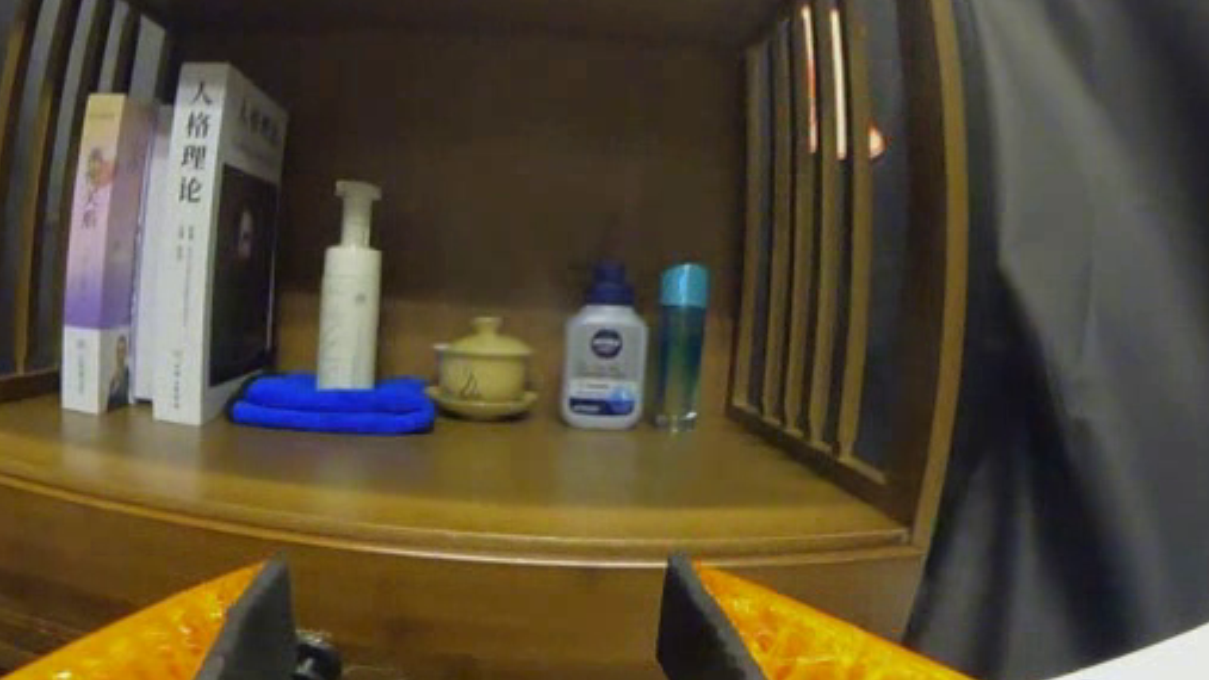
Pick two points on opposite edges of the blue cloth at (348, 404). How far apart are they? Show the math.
Physical size ≈ 12.9 cm
Endpoints: (240, 397), (433, 410)
Apparent size = √((433 - 240)² + (410 - 397)²) = 193 px
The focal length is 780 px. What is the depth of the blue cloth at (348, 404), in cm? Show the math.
Depth = focal length × physical size / apparent size = 780 × 12.9 / 193 = 52.1 cm
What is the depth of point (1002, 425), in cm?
91.1
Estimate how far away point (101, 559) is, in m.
0.30
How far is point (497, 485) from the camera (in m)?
0.39
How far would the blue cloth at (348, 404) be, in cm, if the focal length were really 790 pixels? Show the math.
Depth = focal length × physical size / apparent size = 790 × 12.9 / 193 = 52.8 cm
